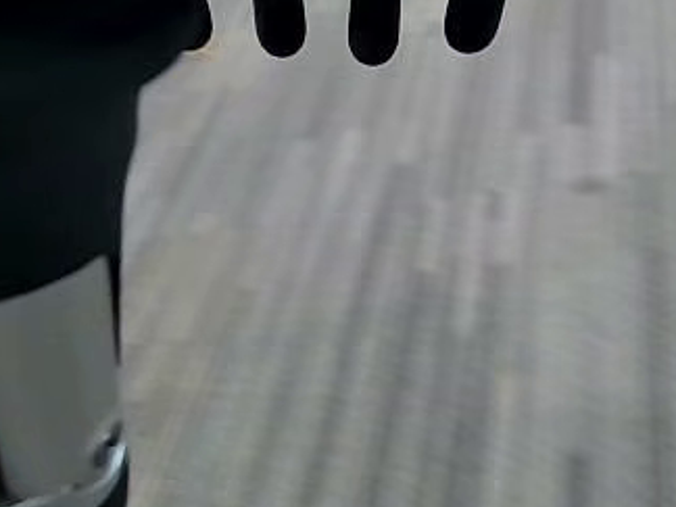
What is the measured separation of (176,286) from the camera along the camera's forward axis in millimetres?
1144

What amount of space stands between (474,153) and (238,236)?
1.397 ft

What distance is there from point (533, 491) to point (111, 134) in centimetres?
66.8

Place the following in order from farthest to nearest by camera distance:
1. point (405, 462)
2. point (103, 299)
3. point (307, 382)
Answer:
point (307, 382) > point (405, 462) > point (103, 299)

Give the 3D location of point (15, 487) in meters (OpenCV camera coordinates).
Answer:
(-0.040, 0.029, 0.083)

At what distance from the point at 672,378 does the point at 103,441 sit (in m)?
0.674

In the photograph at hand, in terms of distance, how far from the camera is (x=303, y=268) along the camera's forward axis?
1002 millimetres

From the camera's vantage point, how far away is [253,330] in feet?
3.194

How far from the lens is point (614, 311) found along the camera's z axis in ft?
2.365

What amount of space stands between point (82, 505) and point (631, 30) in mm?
1051

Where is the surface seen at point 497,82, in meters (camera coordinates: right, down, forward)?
(0.253, -0.273, 1.039)

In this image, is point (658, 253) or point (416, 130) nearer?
point (658, 253)

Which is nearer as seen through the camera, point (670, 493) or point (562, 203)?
point (670, 493)

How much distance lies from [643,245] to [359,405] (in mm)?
375

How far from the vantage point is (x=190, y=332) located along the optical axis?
3.426 feet

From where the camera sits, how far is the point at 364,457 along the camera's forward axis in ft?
2.493

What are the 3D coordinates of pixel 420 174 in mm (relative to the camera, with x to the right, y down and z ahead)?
(125, -121, 998)

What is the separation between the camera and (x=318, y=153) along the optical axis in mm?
1168

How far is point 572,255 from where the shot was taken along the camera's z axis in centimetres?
78.5

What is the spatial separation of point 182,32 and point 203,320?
1.004m

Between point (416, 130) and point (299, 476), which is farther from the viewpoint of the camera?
point (416, 130)

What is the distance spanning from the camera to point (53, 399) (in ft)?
0.264

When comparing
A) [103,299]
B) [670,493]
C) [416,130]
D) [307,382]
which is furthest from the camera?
[416,130]
